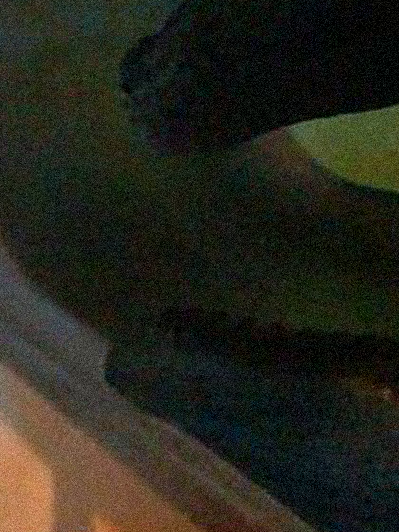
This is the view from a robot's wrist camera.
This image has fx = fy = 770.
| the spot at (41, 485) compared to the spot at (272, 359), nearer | spot at (272, 359) |
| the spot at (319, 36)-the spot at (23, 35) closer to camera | spot at (319, 36) |
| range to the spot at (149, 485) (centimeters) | 22.5 |
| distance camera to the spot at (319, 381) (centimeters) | 6.6 |
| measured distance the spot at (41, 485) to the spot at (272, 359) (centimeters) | 24.5 |
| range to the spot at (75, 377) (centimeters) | 25.3 |
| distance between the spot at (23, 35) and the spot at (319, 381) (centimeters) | 29.3 |
